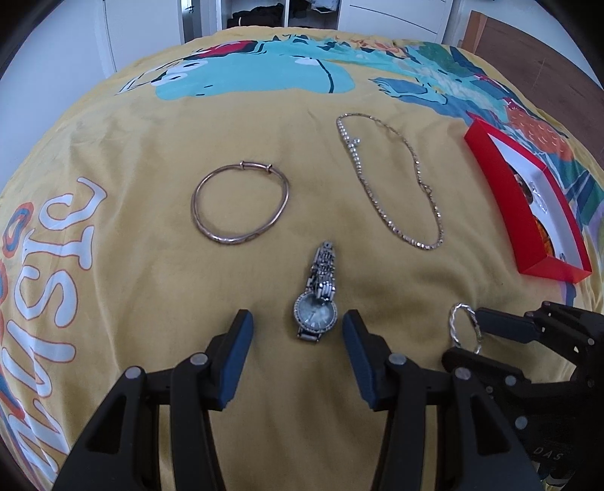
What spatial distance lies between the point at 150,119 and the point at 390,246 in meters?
0.284

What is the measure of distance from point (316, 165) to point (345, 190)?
1.19 inches

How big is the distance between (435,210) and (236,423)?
0.633 feet

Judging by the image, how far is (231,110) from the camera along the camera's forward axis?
0.659 ft

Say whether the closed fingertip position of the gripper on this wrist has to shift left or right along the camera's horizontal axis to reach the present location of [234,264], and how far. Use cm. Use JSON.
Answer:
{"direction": "left", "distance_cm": 3.7}

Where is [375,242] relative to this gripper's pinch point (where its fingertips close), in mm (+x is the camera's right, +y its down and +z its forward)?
(48, -42, 9)

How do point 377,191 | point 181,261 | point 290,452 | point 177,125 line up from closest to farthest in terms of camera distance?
point 290,452 → point 181,261 → point 377,191 → point 177,125

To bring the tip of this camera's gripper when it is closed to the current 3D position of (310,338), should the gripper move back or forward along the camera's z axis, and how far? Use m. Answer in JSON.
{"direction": "back", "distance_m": 0.020}

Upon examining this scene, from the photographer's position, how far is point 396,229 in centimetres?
14.4

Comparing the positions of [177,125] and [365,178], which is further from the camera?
[177,125]

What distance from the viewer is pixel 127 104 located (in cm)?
22.8

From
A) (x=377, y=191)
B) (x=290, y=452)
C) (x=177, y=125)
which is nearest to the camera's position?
(x=290, y=452)

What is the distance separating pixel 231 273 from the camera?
0.126 meters

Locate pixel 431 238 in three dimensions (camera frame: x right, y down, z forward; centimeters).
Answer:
(9.4, -1.2, 14.5)

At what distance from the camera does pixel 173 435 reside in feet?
0.130

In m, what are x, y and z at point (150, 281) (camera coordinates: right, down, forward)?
(-0.087, 0.016, 0.116)

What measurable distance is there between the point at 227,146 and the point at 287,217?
0.300 ft

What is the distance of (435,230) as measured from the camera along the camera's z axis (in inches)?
5.87

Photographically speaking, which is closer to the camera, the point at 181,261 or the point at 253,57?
the point at 181,261

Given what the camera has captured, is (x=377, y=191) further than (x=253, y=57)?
No

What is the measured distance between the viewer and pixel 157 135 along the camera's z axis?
0.183 metres

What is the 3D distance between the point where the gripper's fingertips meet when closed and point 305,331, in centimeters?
1.9

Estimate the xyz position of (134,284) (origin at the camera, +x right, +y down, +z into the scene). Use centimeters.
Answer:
(-9.9, 1.8, 11.3)

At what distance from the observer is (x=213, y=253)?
13.2 centimetres

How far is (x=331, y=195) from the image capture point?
155 millimetres

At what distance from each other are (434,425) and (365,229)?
0.423ft

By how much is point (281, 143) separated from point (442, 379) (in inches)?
7.53
